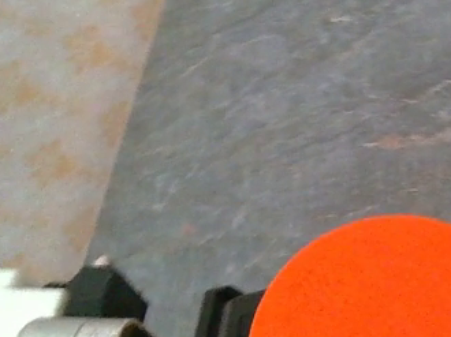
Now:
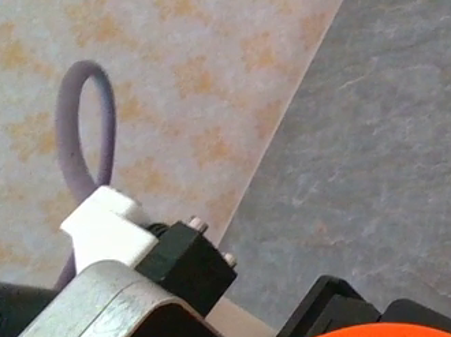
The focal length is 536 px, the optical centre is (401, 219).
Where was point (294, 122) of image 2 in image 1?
[141, 120]
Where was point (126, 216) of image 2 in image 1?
moved
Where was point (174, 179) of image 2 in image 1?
[13, 207]
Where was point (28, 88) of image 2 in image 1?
out of view
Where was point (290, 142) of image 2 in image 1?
[140, 143]
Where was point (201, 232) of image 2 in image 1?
moved
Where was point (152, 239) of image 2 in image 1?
moved
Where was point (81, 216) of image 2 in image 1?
moved
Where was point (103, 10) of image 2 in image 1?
out of view
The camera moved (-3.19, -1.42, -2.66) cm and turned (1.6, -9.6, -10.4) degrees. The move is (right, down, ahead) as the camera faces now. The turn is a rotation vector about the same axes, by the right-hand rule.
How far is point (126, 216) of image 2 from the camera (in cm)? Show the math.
In image 1: it moved, so can't triangulate
Depth by eye ≈ 13.7 cm
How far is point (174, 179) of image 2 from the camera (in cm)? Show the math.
In image 1: (13, 207)
Lens distortion: too large to triangulate
Depth by eye ≈ 70.3 cm
